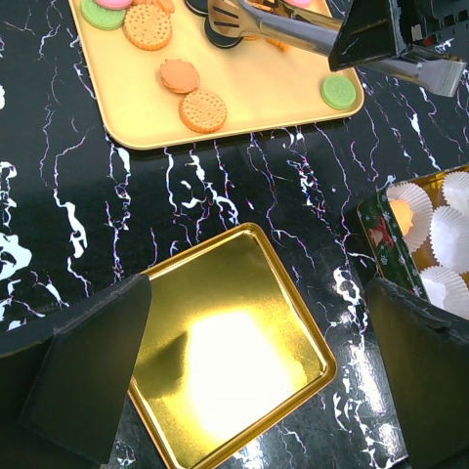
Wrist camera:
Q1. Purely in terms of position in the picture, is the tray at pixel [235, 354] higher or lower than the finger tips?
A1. Lower

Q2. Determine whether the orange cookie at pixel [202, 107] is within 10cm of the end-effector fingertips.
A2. No

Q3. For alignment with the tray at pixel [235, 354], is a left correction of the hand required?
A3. Yes

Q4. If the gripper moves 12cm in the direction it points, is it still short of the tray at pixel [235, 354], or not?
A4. No

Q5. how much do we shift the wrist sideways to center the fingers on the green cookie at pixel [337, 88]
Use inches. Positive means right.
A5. 3.5

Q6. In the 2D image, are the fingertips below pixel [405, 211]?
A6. Yes

